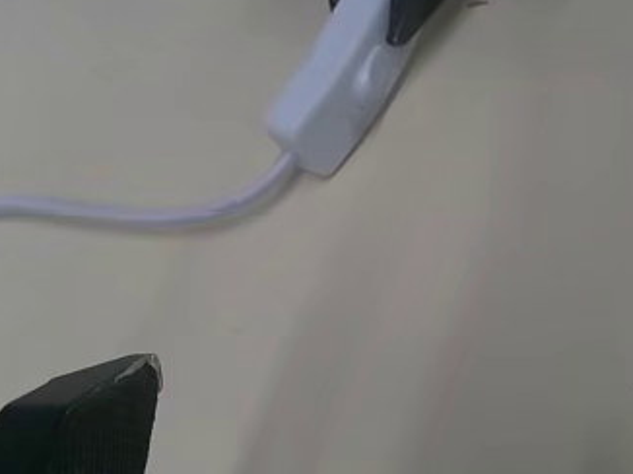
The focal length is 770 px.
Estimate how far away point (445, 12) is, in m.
0.234
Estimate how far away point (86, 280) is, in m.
0.222
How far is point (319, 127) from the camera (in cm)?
20.1
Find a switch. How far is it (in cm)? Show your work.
Position in the image: (340, 92)
Opposite edges: (295, 160), (390, 4)
Apparent span = √((390 - 295)² + (160 - 4)²) = 183 px
True span ≈ 4.8 cm
Depth = focal length · true span / apparent span = 770 · 4.8 / 183 = 20.2 cm
